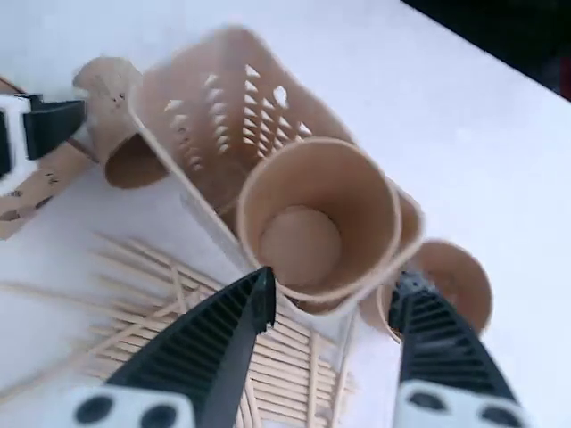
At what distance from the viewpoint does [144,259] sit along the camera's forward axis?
0.32 metres

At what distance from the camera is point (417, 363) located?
0.09 metres

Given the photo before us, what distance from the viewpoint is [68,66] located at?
34.9 centimetres

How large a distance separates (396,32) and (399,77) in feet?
0.16

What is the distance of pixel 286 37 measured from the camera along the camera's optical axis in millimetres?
377

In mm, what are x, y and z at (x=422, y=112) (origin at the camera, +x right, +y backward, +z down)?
(119, -375, -94)

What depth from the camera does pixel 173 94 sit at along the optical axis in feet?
0.71

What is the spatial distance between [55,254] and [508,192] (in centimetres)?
38.5

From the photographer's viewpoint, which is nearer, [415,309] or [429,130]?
[415,309]

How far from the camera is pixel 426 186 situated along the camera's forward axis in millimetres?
358

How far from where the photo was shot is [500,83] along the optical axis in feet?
1.29

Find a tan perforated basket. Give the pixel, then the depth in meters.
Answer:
(201, 111), 0.250 meters

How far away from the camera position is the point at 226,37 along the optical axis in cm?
20.4

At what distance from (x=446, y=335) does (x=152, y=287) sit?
264 mm

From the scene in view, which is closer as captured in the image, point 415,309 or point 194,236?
point 415,309

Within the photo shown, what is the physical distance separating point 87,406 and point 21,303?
0.938 feet

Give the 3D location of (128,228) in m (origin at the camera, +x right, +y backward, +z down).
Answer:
(-0.132, -0.324, 0.012)
